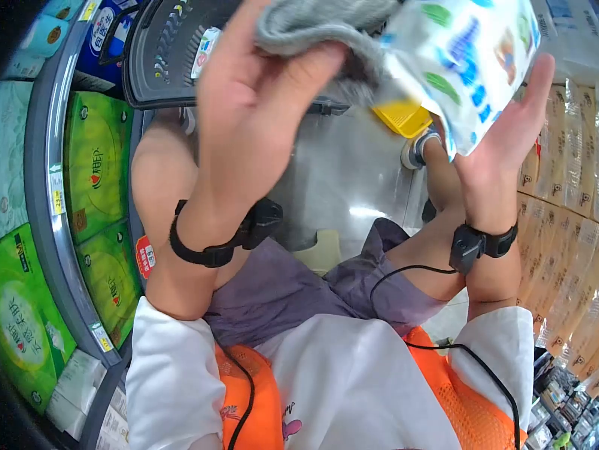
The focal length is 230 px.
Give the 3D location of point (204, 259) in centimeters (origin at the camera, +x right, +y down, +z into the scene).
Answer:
(-8.9, 3.2, 19.9)

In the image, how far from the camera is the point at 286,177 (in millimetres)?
737

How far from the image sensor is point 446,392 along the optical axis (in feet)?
0.587

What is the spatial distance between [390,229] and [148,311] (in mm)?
564

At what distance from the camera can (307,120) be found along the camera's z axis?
2.223 feet

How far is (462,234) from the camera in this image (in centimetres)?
20.1

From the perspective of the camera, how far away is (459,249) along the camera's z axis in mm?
195

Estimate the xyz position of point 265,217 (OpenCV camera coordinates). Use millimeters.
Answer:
(-33, -7, 225)

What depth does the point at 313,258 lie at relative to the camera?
62.5 cm

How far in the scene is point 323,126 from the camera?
68.2cm

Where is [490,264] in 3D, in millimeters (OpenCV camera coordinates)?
(249, 53, 222)

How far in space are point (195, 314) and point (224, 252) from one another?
0.131 meters

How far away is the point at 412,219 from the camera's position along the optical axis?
82.4 cm

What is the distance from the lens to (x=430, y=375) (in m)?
0.228

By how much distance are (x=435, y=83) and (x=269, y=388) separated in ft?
1.050

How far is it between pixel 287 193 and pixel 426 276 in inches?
20.63

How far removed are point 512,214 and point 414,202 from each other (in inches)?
26.08

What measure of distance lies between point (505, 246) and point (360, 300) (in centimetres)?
30.5
